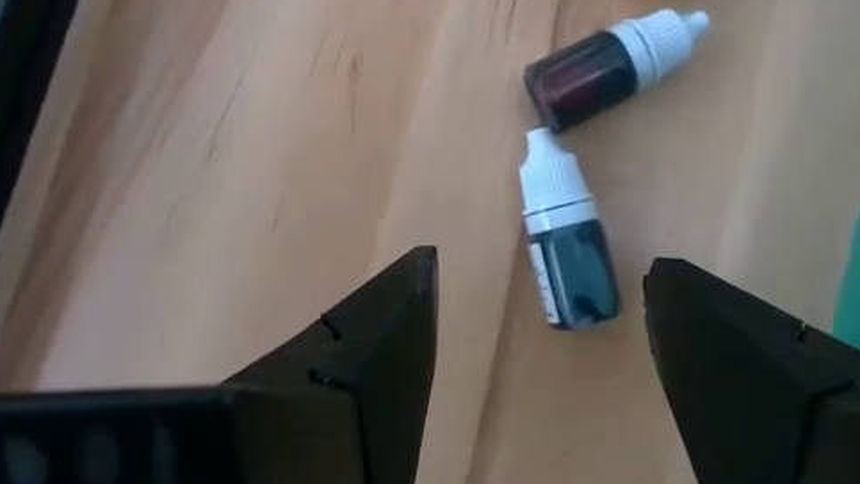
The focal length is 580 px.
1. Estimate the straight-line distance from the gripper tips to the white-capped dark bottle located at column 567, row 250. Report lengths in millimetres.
about 25 millimetres
